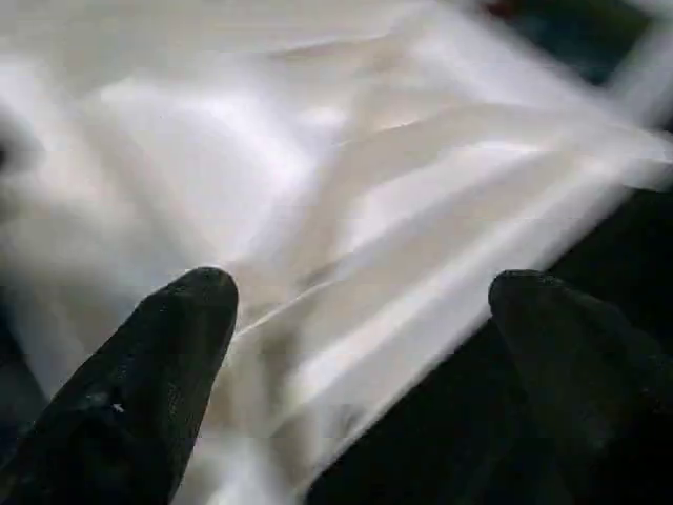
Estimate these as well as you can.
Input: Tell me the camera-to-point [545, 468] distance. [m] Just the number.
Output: 0.236
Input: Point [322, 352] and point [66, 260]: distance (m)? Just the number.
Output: 0.160
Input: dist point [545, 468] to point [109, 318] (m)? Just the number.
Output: 0.260
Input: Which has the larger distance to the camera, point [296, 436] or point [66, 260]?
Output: point [66, 260]
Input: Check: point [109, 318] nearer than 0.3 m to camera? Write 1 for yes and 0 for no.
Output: 1
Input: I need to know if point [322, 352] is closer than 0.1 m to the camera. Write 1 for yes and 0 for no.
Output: 0
